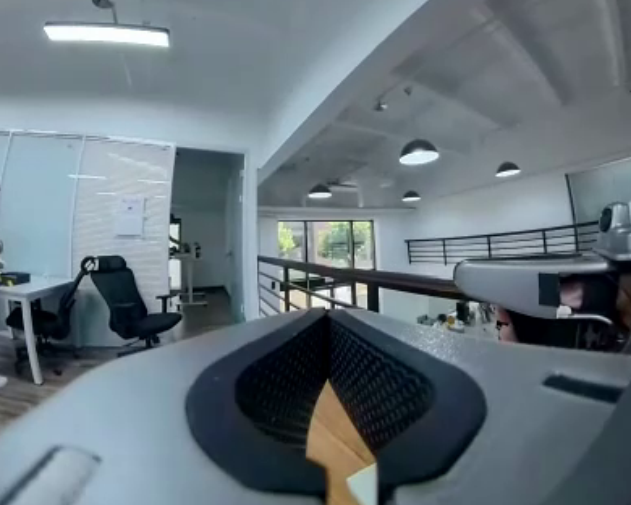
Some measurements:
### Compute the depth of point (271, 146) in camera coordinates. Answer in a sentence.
From where the picture was taken, point (271, 146) is about 2.55m away.

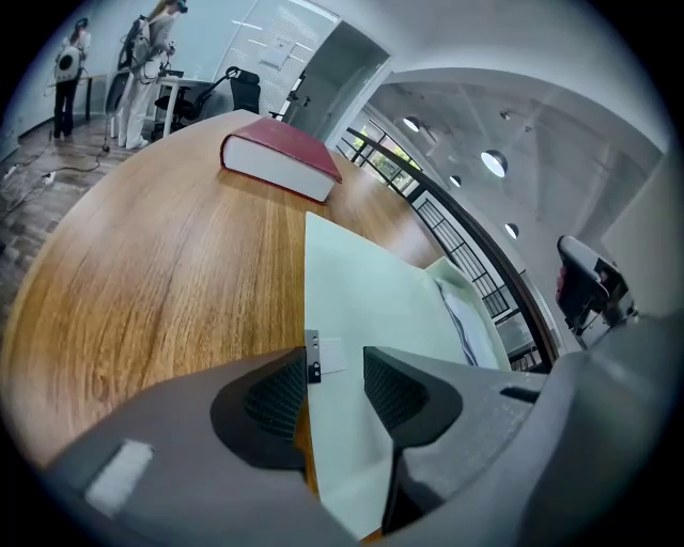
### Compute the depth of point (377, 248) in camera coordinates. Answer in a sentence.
From where the picture was taken, point (377, 248) is about 0.28m away.

